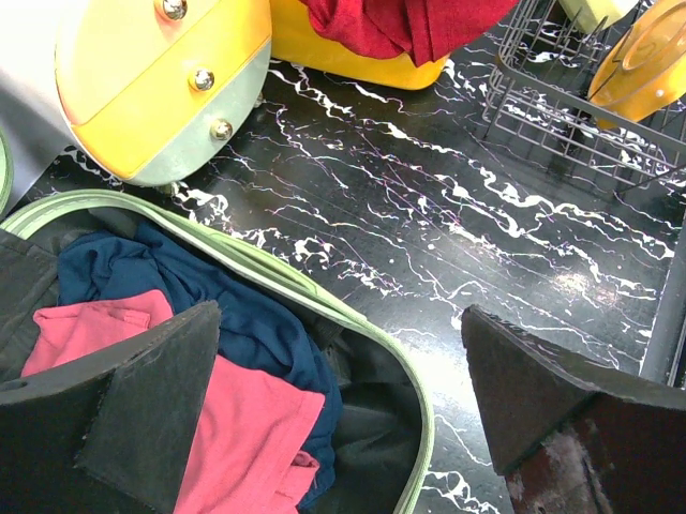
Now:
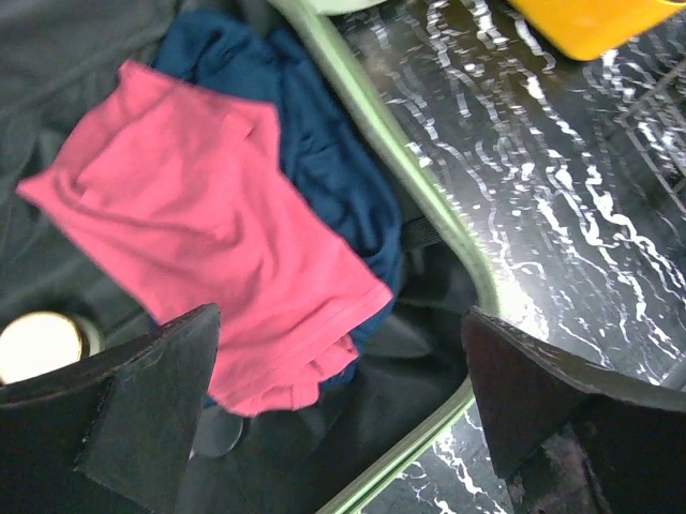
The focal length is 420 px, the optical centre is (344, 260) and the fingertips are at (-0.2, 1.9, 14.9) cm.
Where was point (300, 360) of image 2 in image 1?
[264, 496]
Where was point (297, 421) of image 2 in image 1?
out of view
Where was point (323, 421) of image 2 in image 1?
out of view
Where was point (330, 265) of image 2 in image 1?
[260, 397]
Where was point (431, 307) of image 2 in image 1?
[377, 381]
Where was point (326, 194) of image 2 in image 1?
[235, 335]
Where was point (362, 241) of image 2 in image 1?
[279, 361]
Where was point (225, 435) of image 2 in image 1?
out of view
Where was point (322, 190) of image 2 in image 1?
[230, 333]
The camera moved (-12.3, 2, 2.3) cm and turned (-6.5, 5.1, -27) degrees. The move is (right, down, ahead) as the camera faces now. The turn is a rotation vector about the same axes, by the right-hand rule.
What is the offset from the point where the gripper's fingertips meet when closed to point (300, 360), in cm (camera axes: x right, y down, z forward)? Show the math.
Match in image 1: (264, 496)
Lens distortion: small
With the camera's turn undone = (264, 496) rotated by (6.5, -5.1, 27) degrees = (144, 377)
Shift in x = 144 - 300 = -156 px
Pixels from centre = 144 - 344 = -200 px
Depth = (focal length · move right - pixels from centre · move ahead) / shift = (420 · (-12.3) - (-200) · 2.3) / (-156) = (-5166 - (-460)) / (-156) = -4706 / (-156) = 30.2 cm
Right of the camera = (x - centre x) · depth / focal length = (300 - 344) · 30.2 / 420 = -3.2 cm
Down from the camera = (y - centre y) · depth / focal length = (360 - 260) · 30.2 / 420 = 7.2 cm
Offset = (right, down, depth) - fingertips = (-3.2, 7.2, 30.2) - (-0.2, 1.9, 14.9) = (-3.0, 5.3, 15.3) cm
Between the fingers? no
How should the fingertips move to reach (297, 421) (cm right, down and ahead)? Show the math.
Match in image 1: out of view, so can't triangulate
Estimated depth ≈ 34.1 cm
Right of the camera = (x - centre x) · depth / focal length = (297 - 344) · 34.1 / 420 = -3.8 cm
Down from the camera = (y - centre y) · depth / focal length = (421 - 260) · 34.1 / 420 = 13.1 cm
Offset = (right, down, depth) - fingertips = (-3.8, 13.1, 34.1) - (-0.2, 1.9, 14.9) = (-3.6, 11.2, 19.2) cm
Between the fingers? no
